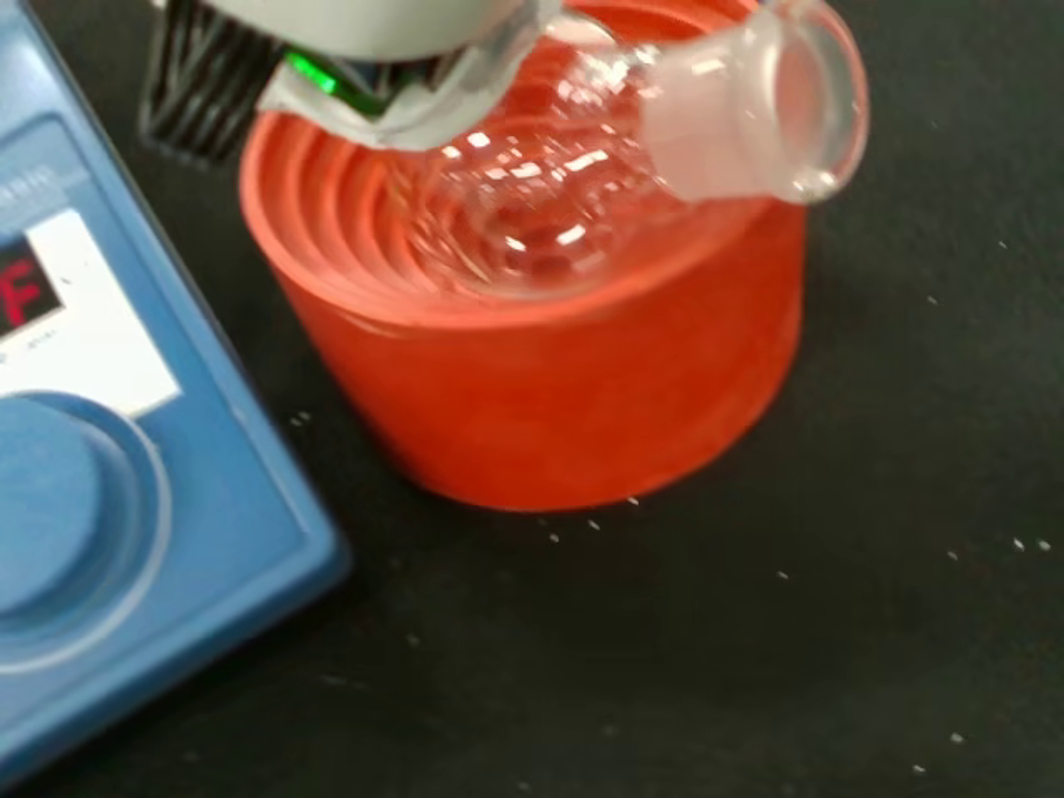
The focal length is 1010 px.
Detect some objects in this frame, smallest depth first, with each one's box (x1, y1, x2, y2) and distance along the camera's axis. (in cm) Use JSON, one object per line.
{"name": "blue hotplate stirrer", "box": [0, 0, 347, 790], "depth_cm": 14.8}
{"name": "clear glass flask", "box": [392, 0, 869, 299], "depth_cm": 16.1}

